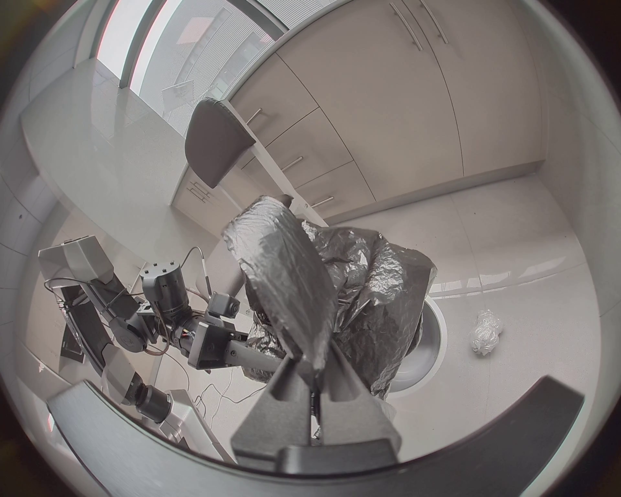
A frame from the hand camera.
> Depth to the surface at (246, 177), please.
73.0 centimetres
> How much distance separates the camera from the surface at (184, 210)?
106.9 centimetres
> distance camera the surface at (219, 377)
80.7 centimetres
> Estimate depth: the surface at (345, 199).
73.0 centimetres
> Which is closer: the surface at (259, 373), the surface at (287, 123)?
The surface at (259, 373)
